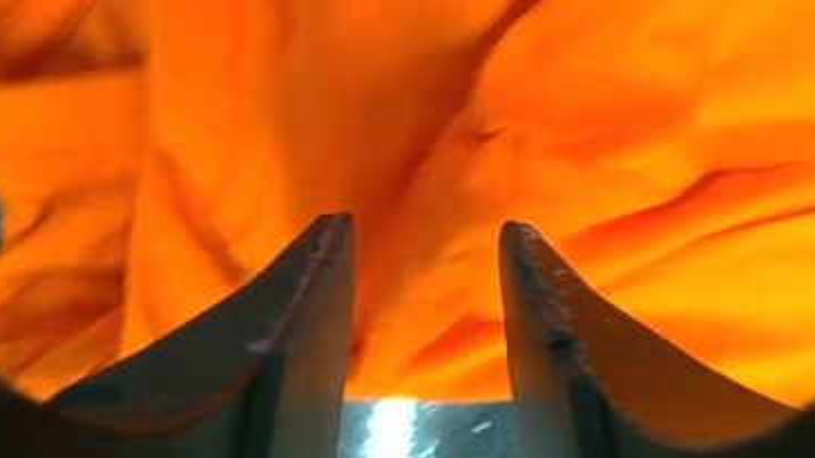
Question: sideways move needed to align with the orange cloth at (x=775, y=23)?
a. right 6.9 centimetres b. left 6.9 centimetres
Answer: a

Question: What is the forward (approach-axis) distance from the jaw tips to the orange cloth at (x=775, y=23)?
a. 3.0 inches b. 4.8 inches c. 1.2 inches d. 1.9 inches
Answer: d

